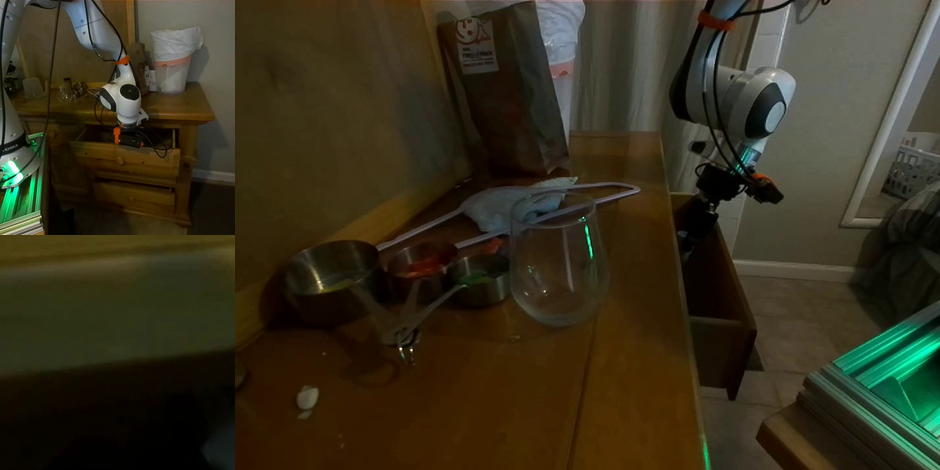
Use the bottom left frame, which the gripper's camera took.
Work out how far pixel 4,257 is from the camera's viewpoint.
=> 96 millimeters or so.
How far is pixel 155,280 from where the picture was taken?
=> The depth is 94 millimeters.
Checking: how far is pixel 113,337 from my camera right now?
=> The depth is 86 millimeters.
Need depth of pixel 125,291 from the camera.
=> Pixel 125,291 sits about 92 millimeters away.
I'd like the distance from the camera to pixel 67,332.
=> Approximately 86 millimeters.
